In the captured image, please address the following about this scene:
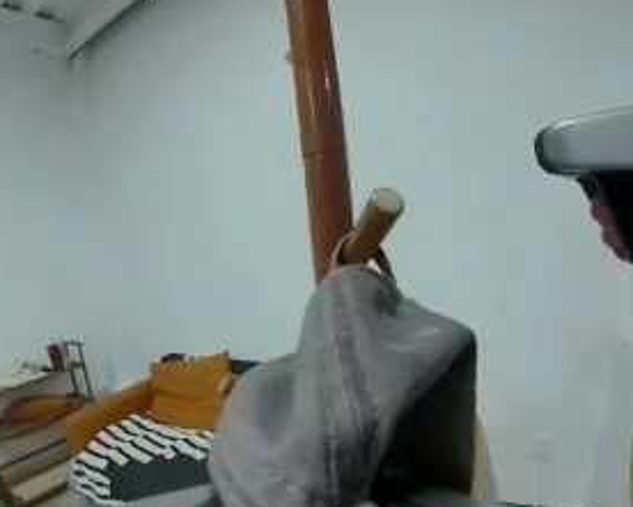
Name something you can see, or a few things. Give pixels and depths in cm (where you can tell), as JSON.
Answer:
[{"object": "coat rack", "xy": [308, 30], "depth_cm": 24.4}, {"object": "cap", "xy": [340, 450]}]

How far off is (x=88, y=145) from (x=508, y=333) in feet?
8.266

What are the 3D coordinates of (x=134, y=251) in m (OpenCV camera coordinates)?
(-1.032, -0.037, 1.839)

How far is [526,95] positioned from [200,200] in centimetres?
139.4

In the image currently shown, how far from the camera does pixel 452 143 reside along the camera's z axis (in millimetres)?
1151

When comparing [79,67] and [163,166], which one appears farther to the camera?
[79,67]

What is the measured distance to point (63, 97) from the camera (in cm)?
195.4

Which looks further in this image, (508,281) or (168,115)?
(168,115)

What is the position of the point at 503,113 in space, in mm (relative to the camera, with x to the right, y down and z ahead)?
(619, -485, 1077)

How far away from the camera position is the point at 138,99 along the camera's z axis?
1.789 m

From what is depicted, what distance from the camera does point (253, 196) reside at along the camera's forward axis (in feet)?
4.890

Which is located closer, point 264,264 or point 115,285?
point 264,264

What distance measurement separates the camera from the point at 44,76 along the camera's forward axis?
6.041ft

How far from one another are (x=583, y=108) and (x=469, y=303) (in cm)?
76.3

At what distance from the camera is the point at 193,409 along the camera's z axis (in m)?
1.404

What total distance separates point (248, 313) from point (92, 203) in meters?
1.360

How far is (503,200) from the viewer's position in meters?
1.089

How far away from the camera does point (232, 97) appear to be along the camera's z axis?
1519mm
